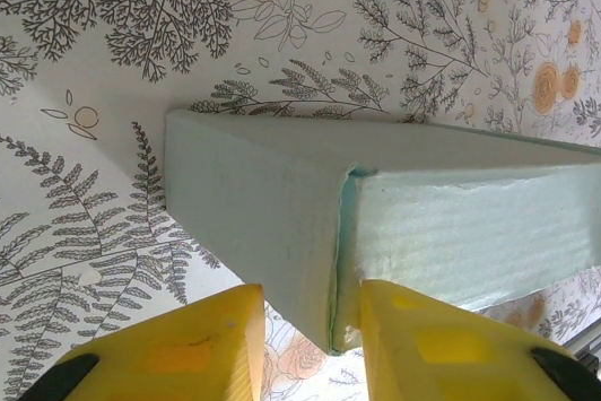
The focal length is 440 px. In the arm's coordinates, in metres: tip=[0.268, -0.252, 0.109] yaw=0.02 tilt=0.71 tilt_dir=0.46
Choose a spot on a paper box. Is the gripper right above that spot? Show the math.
Paper box: pixel (314, 207)
Spot straight below the gripper: (301, 296)
Offset right in the picture ≈ 0.003 m
Offset up in the picture ≈ 0.021 m
Picture right, in the arm's axes = (cos(yaw), sin(yaw)) = (cos(0.02), sin(0.02)) = (1.000, 0.020)
Picture up, in the arm's axes = (-sin(yaw), cos(yaw)) = (-0.020, 1.000)
Move = offset right · picture right + offset up · picture up = 0.003 · (1.000, 0.020) + 0.021 · (-0.020, 1.000) = (0.003, 0.021) m
Goal = tip + move = (0.268, -0.252) + (0.003, 0.021) = (0.271, -0.231) m
Length of the move = √(0.003² + 0.021²) = 0.021 m
Lined up (within 0.02 m)? 0.021 ≥ 0.02, so no
